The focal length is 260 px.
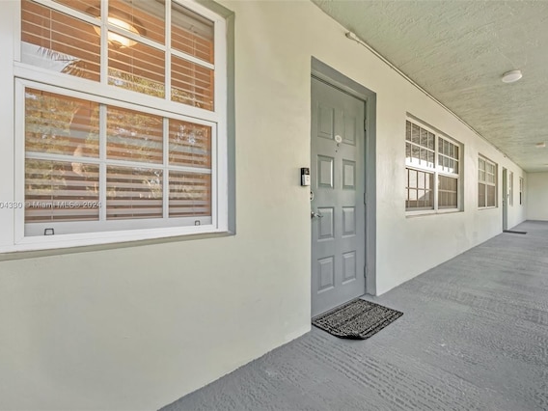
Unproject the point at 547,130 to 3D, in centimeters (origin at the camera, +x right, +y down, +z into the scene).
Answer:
(604, -165, 536)

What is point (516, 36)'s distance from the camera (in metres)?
2.32

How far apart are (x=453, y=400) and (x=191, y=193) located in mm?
1833

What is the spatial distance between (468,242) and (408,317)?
13.2 ft

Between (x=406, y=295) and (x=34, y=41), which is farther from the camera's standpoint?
(x=406, y=295)

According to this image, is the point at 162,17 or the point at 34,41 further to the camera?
the point at 162,17

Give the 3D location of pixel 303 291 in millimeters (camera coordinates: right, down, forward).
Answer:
(241, 686, 2035)

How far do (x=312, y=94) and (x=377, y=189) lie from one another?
4.06 ft

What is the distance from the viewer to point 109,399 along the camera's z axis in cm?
122

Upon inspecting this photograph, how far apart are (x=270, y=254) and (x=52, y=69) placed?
1455 mm

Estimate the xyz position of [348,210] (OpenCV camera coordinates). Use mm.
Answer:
(792, 55, 2658)

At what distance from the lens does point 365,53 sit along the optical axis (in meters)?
2.58

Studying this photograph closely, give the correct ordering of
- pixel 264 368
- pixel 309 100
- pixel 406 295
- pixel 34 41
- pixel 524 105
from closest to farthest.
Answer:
pixel 34 41 → pixel 264 368 → pixel 309 100 → pixel 406 295 → pixel 524 105

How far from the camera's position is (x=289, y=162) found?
6.30ft

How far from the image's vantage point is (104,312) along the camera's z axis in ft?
3.93

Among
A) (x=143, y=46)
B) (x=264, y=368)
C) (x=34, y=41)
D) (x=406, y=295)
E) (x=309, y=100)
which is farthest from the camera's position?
(x=406, y=295)

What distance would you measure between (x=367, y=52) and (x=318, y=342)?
2.77m

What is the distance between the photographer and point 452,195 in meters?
4.75

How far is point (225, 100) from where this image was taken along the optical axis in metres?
1.62

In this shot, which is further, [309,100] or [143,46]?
[309,100]

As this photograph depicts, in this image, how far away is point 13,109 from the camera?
1.05 metres

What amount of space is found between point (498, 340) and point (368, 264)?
47.3 inches

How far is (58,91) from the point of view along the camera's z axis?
44.8 inches
